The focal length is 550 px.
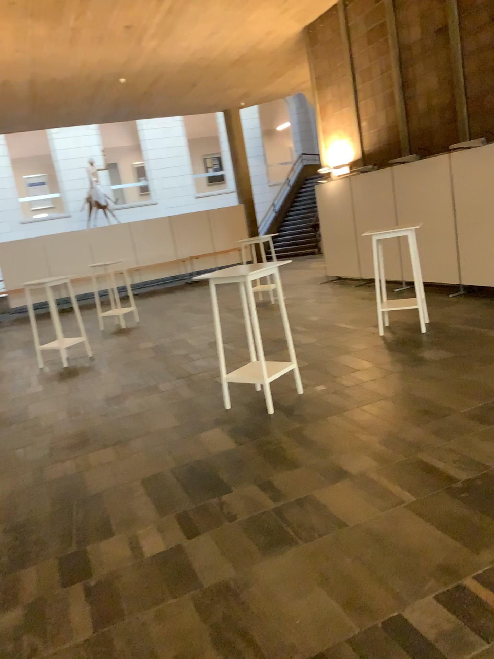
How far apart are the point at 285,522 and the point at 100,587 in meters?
0.96

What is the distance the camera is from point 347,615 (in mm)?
2150

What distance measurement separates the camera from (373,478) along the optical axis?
3143 millimetres

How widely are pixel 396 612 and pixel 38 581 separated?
1.73 meters

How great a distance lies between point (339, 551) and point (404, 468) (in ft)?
2.73

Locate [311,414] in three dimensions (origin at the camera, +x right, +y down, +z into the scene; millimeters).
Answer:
(508, 714, 4242)

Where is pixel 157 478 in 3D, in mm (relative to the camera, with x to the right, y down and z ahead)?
(-584, 1028, 3598)

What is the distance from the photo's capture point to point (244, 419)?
4391 millimetres

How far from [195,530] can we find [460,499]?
54.4 inches

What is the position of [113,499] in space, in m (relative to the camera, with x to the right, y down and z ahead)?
(-0.83, 1.11, 3.42)

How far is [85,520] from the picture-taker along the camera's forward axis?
3234 millimetres

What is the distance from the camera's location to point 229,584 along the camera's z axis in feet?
8.05

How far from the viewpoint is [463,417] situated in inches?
147

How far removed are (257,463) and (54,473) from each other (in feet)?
4.96

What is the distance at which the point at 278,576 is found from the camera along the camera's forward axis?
2.44 meters

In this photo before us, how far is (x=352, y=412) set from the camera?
4.16 meters

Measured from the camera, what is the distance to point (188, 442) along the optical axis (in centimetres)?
411
